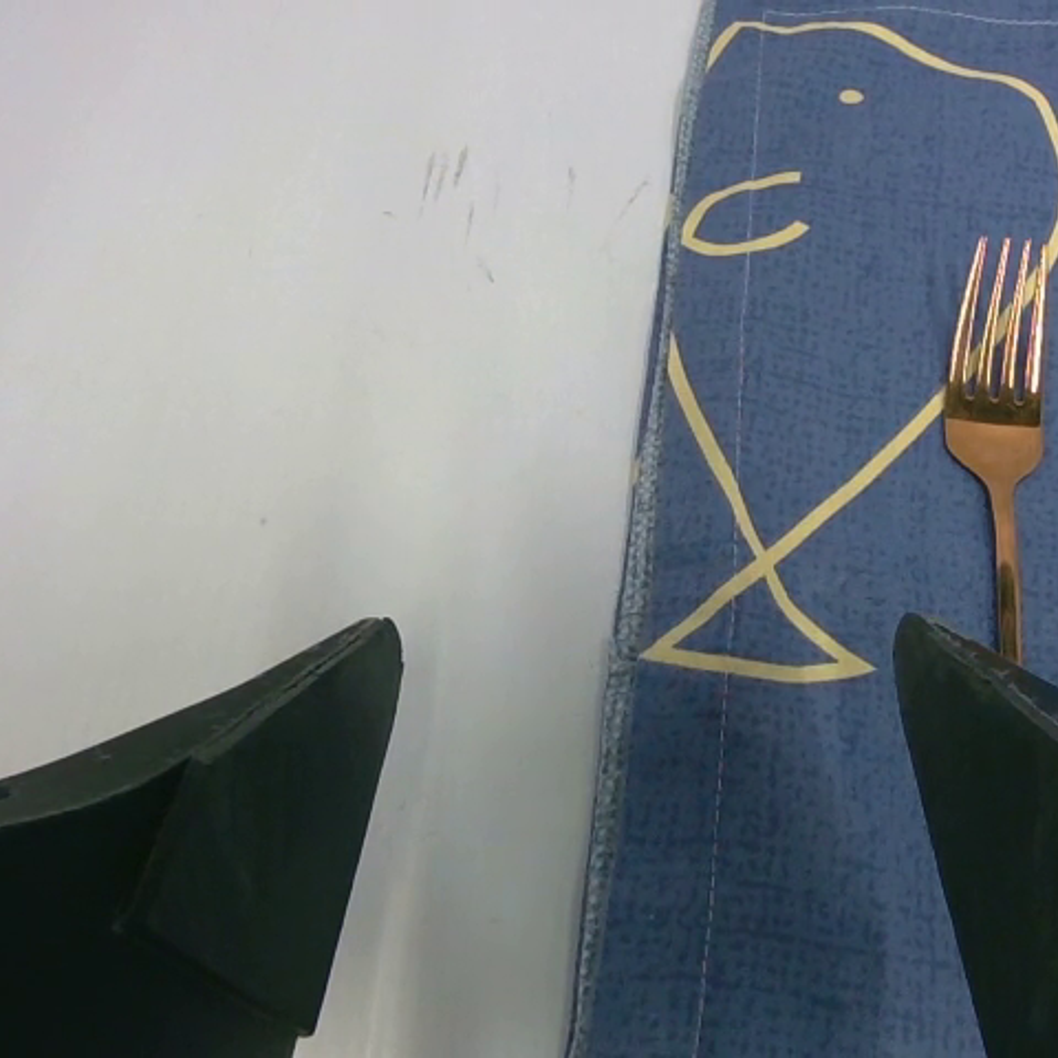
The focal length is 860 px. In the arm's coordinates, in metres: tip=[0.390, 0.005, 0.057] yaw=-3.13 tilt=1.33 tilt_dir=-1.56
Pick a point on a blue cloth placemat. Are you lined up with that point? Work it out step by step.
Blue cloth placemat: at (765, 915)
Spot straight below the gripper: (641, 699)
Error right in the picture ≈ 0.025 m
Error up in the picture ≈ -0.042 m
Picture right, in the arm's axes = (cos(yaw), sin(yaw)) = (cos(-3.13), sin(-3.13)) = (-1.000, -0.012)
Picture up, in the arm's axes = (-sin(yaw), cos(yaw)) = (0.012, -1.000)
Move = error right × picture right + error up × picture up = 0.025 × (-1.000, -0.012) + (-0.042) × (0.012, -1.000) = (-0.026, 0.042) m
Target = tip + move = (0.390, 0.005) + (-0.026, 0.042) = (0.364, 0.047) m
Length of the move = √((-0.026)² + 0.042²) = 0.049 m
Lined up (within 0.02 m)? 0.049 ≥ 0.02, so no
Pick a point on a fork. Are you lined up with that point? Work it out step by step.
Fork: at (990, 413)
Spot straight below the gripper: (641, 699)
Error right in the picture ≈ 0.085 m
Error up in the picture ≈ 0.071 m
Picture right, in the arm's axes = (cos(yaw), sin(yaw)) = (cos(-3.13), sin(-3.13)) = (-1.000, -0.012)
Picture up, in the arm's axes = (-sin(yaw), cos(yaw)) = (0.012, -1.000)
Move = error right × picture right + error up × picture up = 0.085 × (-1.000, -0.012) + 0.071 × (0.012, -1.000) = (-0.084, -0.072) m
Target = tip + move = (0.390, 0.005) + (-0.084, -0.072) = (0.306, -0.067) m
Length of the move = √((-0.084)² + (-0.072)²) = 0.111 m
Lined up (within 0.02 m)? 0.111 ≥ 0.02, so no
